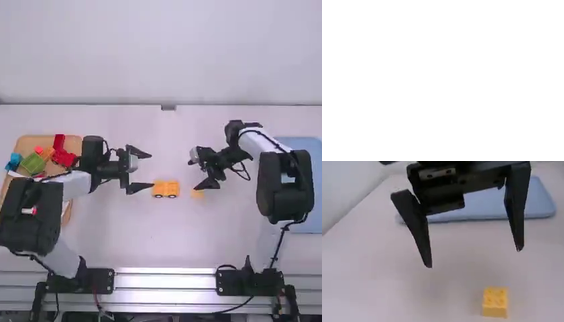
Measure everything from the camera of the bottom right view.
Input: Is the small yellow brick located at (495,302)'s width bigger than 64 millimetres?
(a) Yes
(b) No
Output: b
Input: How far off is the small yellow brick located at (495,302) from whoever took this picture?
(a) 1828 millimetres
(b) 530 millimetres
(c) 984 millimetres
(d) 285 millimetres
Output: d
